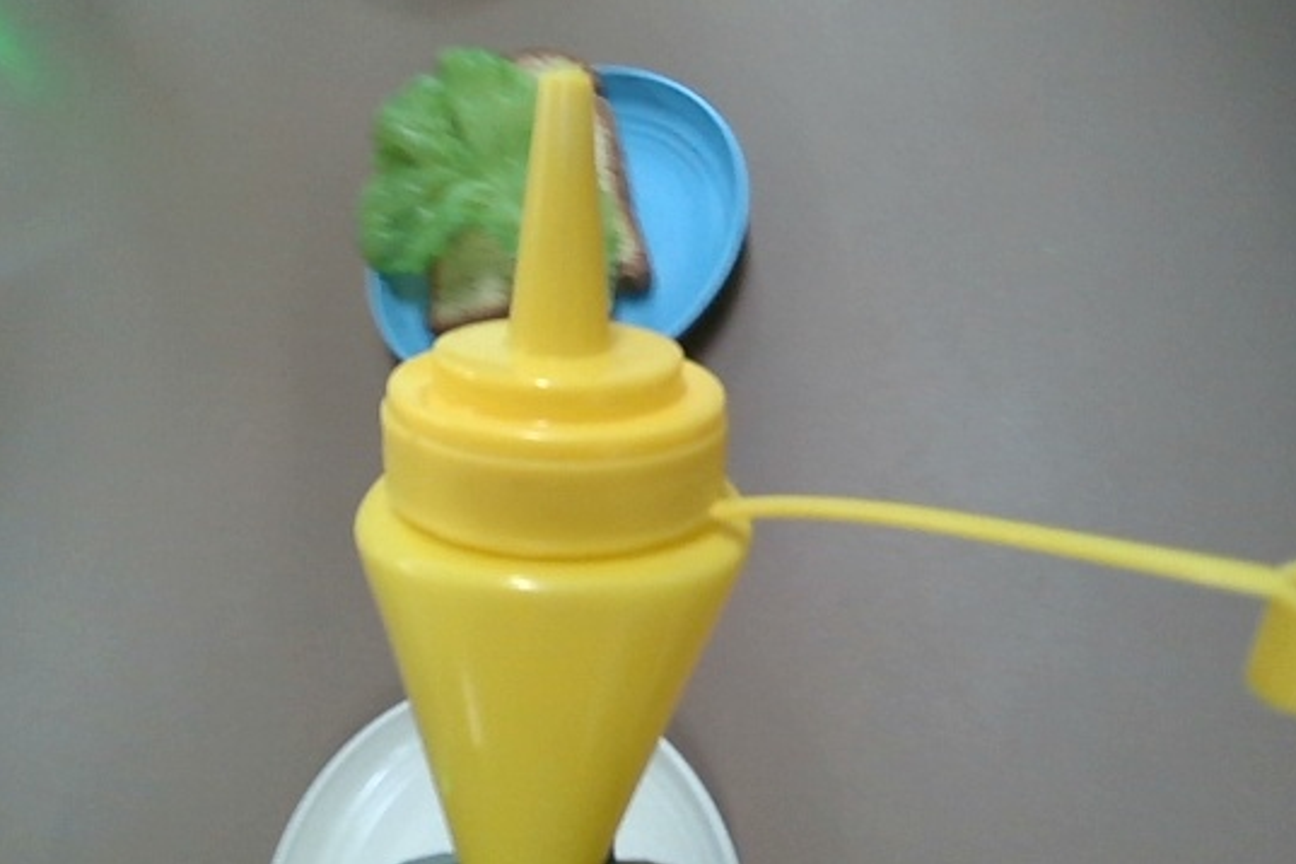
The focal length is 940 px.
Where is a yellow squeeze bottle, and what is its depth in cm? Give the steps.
Location: (553, 561)
Opposite edges: (381, 613), (725, 517)
Size in pixels = √((725 − 381)² + (613 − 517)²) = 357 px
Real size ≈ 3.8 cm
Distance = focal length × real size / size in pixels = 940 × 3.8 / 357 = 10.0 cm
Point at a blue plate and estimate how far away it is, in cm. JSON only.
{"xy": [689, 174], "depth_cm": 46.0}
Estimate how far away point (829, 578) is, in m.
0.381
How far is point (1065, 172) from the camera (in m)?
0.414
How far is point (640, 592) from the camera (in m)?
0.093
